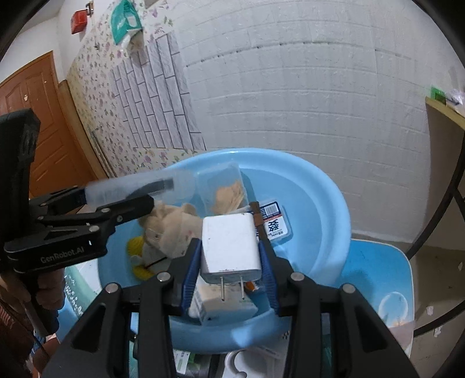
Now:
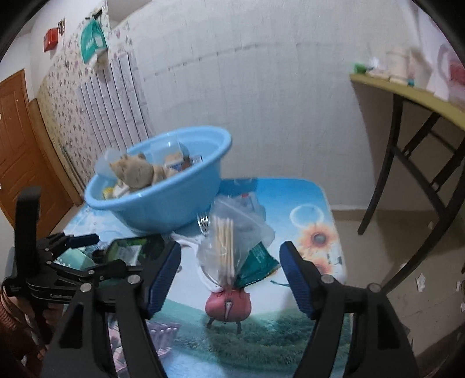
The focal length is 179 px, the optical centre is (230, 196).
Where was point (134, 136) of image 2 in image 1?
[172, 128]
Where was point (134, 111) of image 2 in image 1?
[173, 101]
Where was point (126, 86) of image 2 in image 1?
[165, 72]
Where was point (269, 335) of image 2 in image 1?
out of view
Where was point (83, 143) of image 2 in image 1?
[115, 129]
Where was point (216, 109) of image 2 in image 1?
[275, 111]
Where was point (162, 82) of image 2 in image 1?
[209, 70]
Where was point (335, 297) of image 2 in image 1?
on the gripper
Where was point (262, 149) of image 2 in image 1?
[322, 165]
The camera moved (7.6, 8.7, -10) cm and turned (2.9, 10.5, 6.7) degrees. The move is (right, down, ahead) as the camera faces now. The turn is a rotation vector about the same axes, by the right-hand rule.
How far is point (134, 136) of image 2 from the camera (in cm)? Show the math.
In image 1: (172, 128)
Lens distortion: too large to triangulate
Depth by eye ≈ 86.4 cm
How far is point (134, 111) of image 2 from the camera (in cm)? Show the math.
In image 1: (173, 101)
Lens distortion: too large to triangulate
Depth by eye ≈ 75.8 cm
